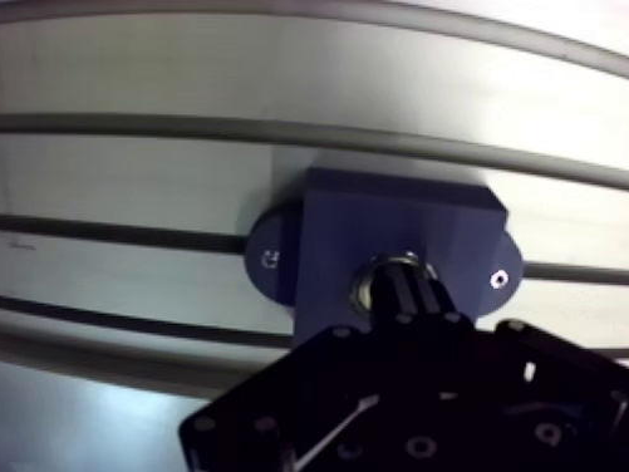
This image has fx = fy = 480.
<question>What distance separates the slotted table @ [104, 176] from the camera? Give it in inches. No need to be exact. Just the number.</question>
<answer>7</answer>
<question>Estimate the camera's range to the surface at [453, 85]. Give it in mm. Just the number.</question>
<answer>170</answer>
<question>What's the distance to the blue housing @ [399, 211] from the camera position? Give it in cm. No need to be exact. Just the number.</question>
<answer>17</answer>
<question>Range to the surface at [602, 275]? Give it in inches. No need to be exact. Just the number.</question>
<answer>8</answer>
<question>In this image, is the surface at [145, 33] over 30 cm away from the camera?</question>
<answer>No</answer>
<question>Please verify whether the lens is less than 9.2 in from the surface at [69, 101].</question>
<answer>Yes</answer>
